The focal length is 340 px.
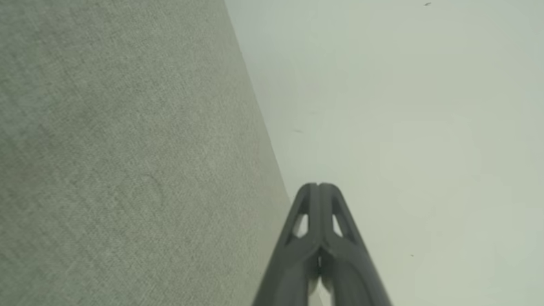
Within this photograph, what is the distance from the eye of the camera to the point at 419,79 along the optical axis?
0.53 m

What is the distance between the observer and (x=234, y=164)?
0.32 m

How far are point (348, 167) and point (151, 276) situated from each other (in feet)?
1.63

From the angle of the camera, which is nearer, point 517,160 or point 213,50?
point 213,50

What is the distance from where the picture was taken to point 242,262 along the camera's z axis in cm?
29.5

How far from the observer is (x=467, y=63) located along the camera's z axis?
501 millimetres

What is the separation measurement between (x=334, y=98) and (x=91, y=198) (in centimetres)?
47.8

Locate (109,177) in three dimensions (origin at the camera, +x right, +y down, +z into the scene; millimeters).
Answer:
(-81, 12, 174)

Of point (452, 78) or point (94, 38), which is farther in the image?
point (452, 78)

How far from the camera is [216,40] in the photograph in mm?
341

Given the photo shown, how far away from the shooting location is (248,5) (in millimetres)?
549

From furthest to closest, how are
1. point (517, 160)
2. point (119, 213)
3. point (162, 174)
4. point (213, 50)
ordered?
point (517, 160)
point (213, 50)
point (162, 174)
point (119, 213)

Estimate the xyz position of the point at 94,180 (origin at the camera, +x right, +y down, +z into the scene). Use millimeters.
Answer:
(-84, 14, 166)

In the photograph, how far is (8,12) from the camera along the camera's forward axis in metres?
0.14

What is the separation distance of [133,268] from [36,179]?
0.07 m

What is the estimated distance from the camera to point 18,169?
0.14m

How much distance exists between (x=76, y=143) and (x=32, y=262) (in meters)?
0.06

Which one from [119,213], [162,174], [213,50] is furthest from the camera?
[213,50]

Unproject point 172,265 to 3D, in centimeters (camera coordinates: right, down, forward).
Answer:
(-6.1, 7.0, 20.6)

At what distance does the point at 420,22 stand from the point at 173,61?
405 millimetres

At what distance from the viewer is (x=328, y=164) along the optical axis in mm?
643

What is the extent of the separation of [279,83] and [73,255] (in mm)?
489

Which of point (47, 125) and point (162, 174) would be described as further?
point (162, 174)
